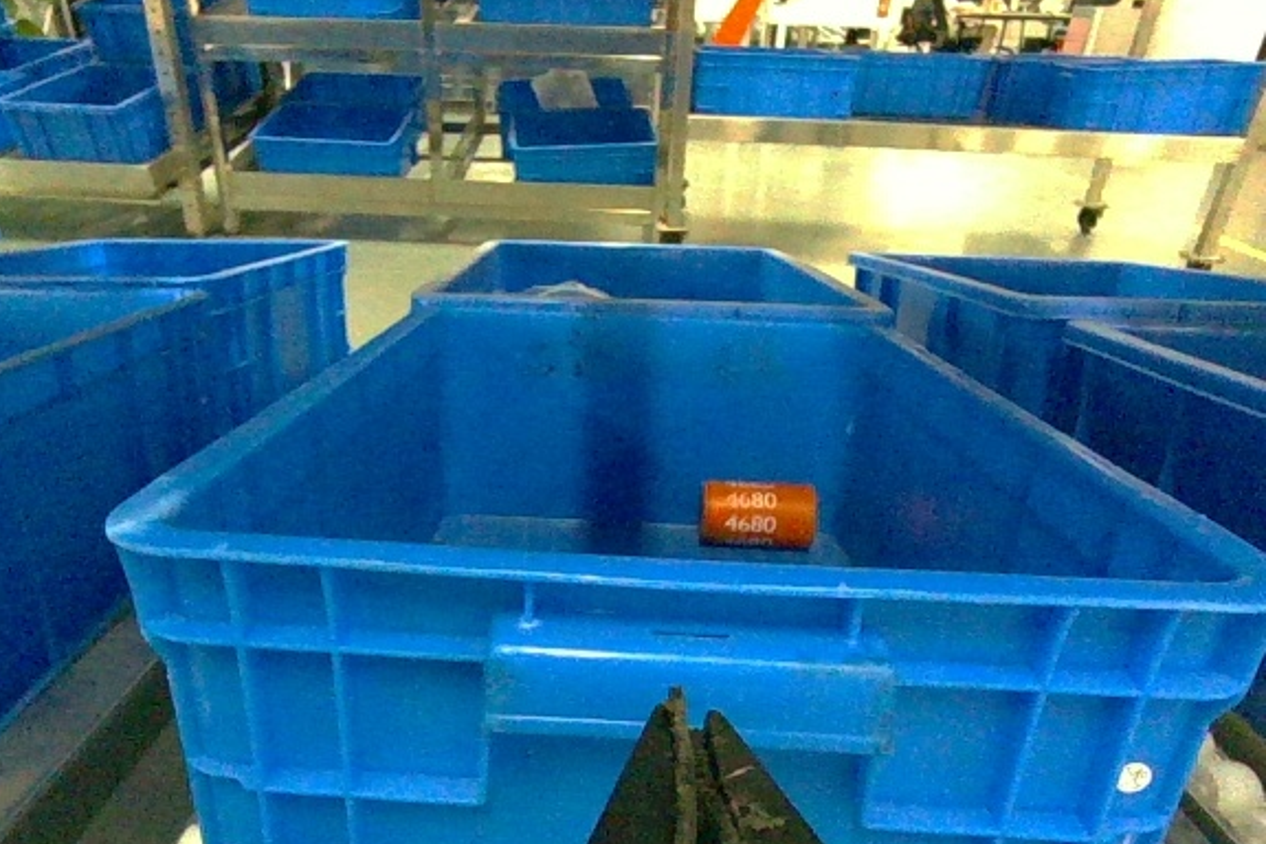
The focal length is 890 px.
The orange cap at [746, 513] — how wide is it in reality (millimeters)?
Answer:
About 43 millimetres, judging by the image.
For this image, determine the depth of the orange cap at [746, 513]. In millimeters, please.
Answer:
Roughly 611 millimetres from the viewpoint.
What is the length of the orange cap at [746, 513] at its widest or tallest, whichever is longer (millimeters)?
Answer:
That's around 79 millimetres.
